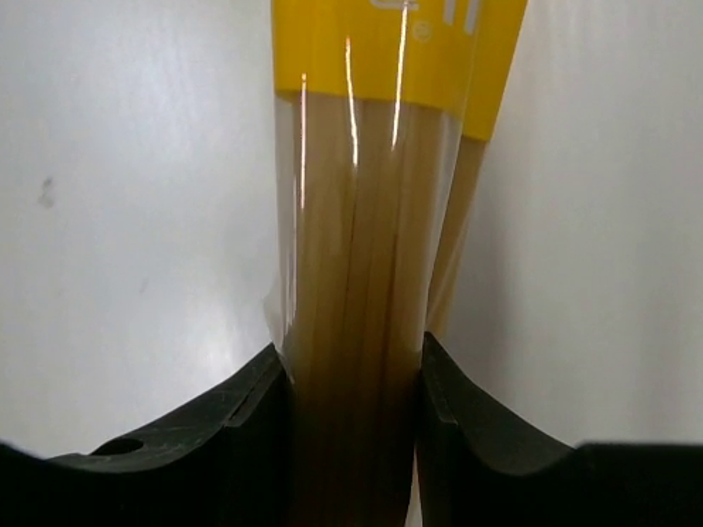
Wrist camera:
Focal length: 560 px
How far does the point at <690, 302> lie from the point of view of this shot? About 6.3 inches.
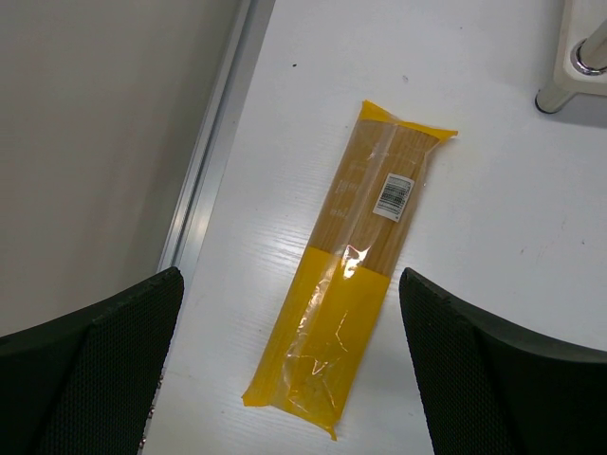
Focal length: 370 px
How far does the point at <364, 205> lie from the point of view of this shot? About 12.3 inches.
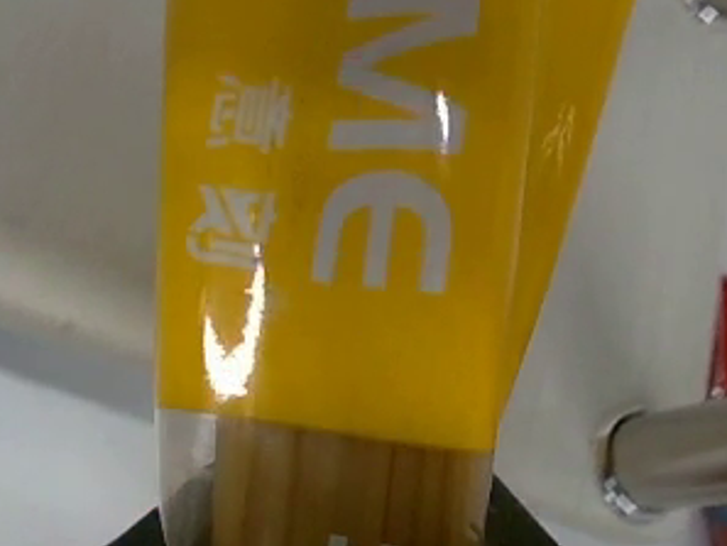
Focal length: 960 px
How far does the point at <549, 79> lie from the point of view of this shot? About 4.7 inches.
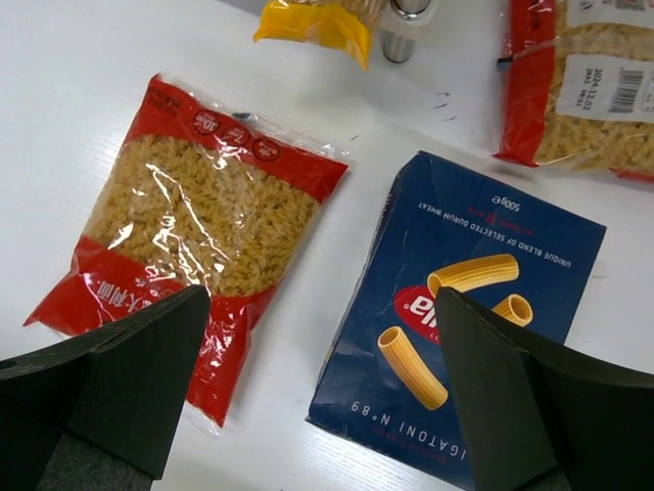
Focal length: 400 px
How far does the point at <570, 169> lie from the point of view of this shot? About 12.6 inches.
